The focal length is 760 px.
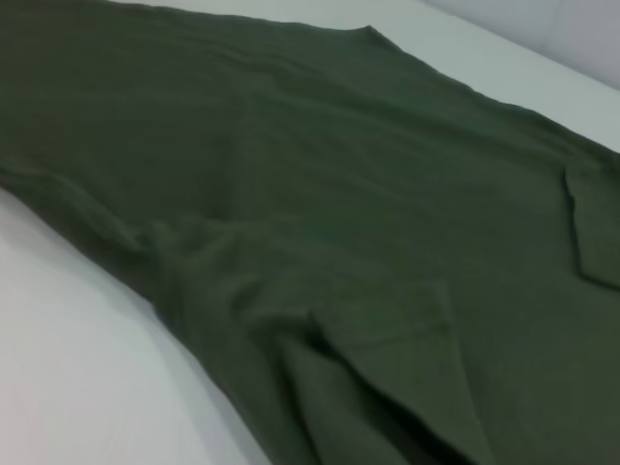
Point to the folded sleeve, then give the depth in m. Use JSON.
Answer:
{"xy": [406, 348], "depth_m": 0.312}

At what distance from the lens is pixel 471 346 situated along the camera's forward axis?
0.334 m

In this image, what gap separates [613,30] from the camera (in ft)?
3.293

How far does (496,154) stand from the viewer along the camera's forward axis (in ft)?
1.929

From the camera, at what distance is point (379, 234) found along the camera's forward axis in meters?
0.410

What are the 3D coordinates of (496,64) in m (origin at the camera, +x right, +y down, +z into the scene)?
(0.225, -0.203, 0.929)

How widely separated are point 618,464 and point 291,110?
34.8 centimetres

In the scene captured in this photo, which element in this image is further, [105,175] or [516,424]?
[105,175]

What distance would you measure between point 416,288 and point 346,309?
52 millimetres

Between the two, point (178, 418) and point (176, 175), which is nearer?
point (178, 418)

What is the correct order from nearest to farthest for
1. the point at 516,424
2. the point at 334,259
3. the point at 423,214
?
the point at 516,424 < the point at 334,259 < the point at 423,214

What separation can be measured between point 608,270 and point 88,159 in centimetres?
29.9

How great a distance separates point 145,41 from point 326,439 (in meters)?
0.456

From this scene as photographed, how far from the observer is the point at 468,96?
28.69 inches

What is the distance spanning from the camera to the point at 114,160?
1.339 feet

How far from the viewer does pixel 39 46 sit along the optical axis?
0.545 m

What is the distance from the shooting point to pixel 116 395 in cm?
25.3

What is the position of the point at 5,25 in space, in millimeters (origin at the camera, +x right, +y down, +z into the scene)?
(-225, -153, 566)

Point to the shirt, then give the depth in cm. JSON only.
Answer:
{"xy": [319, 160], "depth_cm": 48.4}
